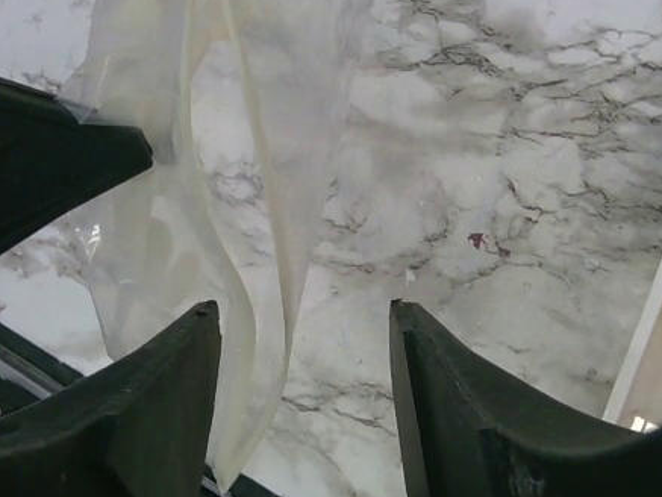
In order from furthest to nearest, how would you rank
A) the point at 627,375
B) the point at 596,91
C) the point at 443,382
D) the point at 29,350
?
1. the point at 29,350
2. the point at 596,91
3. the point at 627,375
4. the point at 443,382

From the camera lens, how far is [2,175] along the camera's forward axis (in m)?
0.150

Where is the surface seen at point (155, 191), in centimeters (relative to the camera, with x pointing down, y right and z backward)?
(-1.8, -5.5, -18.6)

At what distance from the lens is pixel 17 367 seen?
543mm

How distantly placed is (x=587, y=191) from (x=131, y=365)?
273mm

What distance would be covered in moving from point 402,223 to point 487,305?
0.227 ft

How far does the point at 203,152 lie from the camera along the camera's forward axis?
43.1cm

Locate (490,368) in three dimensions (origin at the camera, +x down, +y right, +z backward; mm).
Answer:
(20, 26, -97)

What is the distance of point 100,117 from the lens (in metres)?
0.160

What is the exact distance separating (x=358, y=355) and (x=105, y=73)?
260mm

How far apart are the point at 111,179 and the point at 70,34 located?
15.77 inches

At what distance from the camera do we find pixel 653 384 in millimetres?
294

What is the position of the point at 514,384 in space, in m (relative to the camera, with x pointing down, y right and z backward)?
(0.021, 0.028, -0.090)

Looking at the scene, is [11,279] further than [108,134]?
Yes

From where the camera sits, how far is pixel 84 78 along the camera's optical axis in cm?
15.6

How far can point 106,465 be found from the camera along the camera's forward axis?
0.244ft

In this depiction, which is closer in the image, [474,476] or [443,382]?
[474,476]

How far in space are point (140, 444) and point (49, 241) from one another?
48.2 cm

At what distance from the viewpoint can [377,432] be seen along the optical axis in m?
0.372

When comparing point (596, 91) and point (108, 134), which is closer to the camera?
point (108, 134)

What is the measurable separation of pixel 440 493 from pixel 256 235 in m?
0.334

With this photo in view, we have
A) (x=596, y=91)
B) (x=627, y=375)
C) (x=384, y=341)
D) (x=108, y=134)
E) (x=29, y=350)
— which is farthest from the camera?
(x=29, y=350)

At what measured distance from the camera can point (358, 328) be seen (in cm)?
37.6
